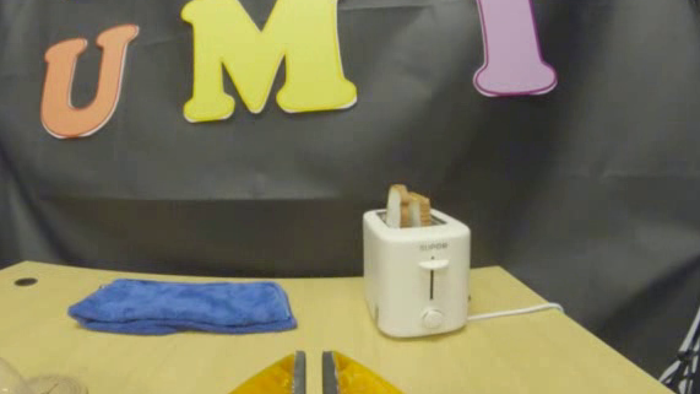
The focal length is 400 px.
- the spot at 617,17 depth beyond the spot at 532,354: 0.13 m
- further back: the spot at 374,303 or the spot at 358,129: the spot at 358,129
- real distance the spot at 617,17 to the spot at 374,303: 0.73 m
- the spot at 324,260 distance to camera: 0.76 m
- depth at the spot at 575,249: 0.65 m
